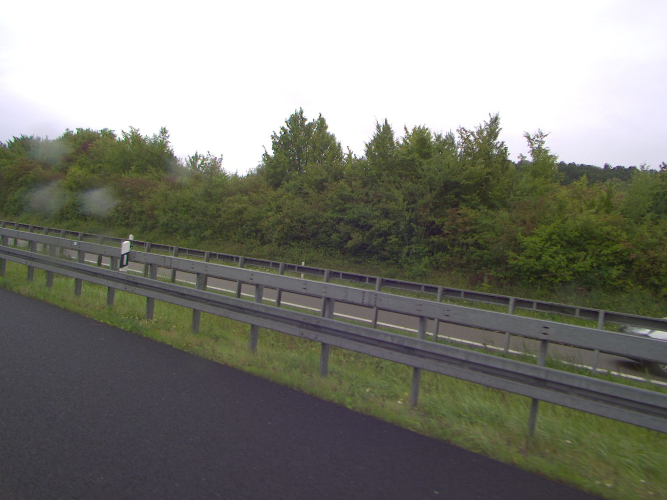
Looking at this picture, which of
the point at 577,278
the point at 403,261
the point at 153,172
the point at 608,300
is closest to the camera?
the point at 608,300

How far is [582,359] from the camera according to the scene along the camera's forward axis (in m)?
6.55

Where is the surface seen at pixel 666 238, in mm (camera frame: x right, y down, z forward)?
(14441, -477, 17408)

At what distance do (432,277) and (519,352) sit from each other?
46.5 ft

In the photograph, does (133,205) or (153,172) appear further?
(153,172)

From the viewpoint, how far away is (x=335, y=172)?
1130 inches

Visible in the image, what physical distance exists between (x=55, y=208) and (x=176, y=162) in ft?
42.8

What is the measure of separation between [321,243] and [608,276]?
15.9 m

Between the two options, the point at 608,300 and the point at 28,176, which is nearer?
the point at 608,300

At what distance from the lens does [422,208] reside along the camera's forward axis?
23.7 metres

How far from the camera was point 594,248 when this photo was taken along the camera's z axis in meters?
18.5

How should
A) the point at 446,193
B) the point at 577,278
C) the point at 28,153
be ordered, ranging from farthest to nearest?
1. the point at 28,153
2. the point at 446,193
3. the point at 577,278

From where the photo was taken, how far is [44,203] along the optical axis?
4776cm

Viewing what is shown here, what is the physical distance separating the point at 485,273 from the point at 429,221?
4.88 m

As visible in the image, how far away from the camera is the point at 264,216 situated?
29163 millimetres

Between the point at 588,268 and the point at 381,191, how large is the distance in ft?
40.2

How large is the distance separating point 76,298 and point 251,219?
70.2ft

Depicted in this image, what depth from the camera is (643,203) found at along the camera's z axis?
734 inches

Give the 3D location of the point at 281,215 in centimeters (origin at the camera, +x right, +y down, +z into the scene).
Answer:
(-377, -243, 3003)

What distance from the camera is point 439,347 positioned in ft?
25.0

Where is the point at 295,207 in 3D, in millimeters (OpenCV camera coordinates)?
(-2545, -2741, 27747)

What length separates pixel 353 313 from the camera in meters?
11.1

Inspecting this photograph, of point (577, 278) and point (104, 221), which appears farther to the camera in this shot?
point (104, 221)
